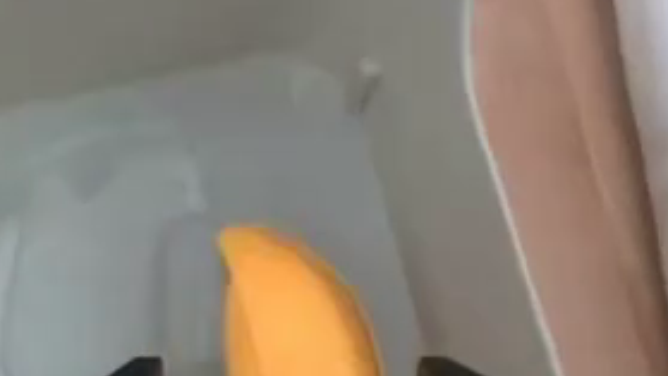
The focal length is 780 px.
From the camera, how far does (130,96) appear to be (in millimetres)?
185

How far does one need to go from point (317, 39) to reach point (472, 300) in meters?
0.07

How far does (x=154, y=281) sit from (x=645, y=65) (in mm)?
122

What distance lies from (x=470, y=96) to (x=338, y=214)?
0.06m

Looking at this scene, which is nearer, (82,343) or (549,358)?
(549,358)

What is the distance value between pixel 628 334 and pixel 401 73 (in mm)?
82

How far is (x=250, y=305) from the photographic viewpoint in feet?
0.49

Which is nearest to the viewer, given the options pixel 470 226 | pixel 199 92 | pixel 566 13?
pixel 470 226

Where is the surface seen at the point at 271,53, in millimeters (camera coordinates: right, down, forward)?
(-16, -32, 190)

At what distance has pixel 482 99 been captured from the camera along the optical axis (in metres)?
0.20

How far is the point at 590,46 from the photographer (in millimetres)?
208

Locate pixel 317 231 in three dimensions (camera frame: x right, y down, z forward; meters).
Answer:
(-0.004, 0.010, 0.183)

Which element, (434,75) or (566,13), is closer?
(434,75)

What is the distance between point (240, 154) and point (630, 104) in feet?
0.32

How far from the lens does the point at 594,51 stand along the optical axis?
20.8 cm

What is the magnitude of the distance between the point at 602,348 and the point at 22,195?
14.0 cm

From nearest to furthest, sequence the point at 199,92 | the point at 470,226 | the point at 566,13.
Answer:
the point at 470,226 → the point at 199,92 → the point at 566,13

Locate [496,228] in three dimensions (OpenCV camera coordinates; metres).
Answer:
(0.028, 0.007, 0.139)

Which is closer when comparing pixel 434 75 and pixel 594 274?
pixel 434 75

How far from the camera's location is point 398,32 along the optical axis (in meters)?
0.16

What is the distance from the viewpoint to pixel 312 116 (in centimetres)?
18.9

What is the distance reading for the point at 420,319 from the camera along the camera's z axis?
0.18m

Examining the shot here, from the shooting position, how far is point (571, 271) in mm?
191
